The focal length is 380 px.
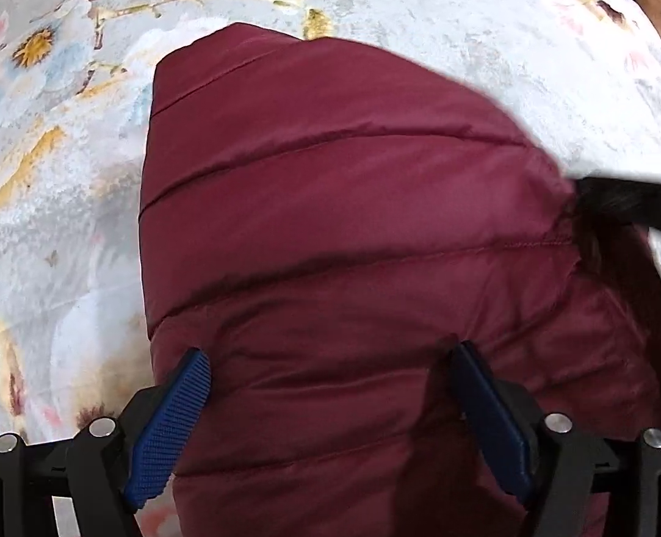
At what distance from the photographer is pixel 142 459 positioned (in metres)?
0.065

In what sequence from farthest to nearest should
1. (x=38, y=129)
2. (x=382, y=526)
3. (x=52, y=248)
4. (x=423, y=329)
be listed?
(x=38, y=129), (x=52, y=248), (x=423, y=329), (x=382, y=526)

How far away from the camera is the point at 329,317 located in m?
0.113

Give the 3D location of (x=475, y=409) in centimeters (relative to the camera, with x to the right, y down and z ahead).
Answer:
(3.9, 3.8, 9.2)

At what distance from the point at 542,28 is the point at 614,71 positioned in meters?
0.098

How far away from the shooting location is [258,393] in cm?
10.7

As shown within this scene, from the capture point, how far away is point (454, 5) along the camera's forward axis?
308 millimetres

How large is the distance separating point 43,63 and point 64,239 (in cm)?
27.3

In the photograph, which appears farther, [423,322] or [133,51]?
[133,51]

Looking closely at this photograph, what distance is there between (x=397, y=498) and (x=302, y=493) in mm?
27

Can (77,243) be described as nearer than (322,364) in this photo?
No

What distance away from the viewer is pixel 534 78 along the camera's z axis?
0.916 ft

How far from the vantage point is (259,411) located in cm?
10.5

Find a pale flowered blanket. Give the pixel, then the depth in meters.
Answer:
(23, 157), 0.258 meters

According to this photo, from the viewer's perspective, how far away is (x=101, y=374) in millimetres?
198

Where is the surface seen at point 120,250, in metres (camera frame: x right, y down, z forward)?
(-0.141, -0.011, 0.226)

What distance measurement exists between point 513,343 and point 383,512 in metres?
0.072

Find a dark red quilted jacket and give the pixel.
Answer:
[359,248]

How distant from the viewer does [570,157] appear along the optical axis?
9.97 inches
